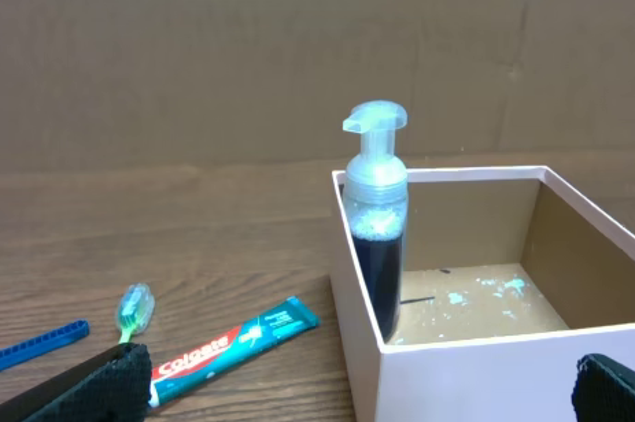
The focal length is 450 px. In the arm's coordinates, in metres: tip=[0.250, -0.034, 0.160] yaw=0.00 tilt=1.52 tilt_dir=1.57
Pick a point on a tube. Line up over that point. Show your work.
Tube: at (233, 352)
Going straight down, the gripper lands: below the image
Error right in the image ≈ -0.075 m
Error up in the image ≈ 0.146 m
Image right, in the arm's axes = (cos(yaw), sin(yaw)) = (cos(0.00), sin(0.00)) = (1.000, 0.000)
Image up, in the arm's axes = (-sin(yaw), cos(yaw)) = (0.000, 1.000)
Move = error right × image right + error up × image up = -0.075 × (1.000, 0.000) + 0.146 × (0.000, 1.000) = (-0.075, 0.146) m
Target = tip + move = (0.250, -0.034) + (-0.075, 0.146) = (0.175, 0.112) m
Distance to move = √((-0.075)² + 0.146²) = 0.164 m
Lined up before the move (within 0.02 m)? 0.164 ≥ 0.02, so no
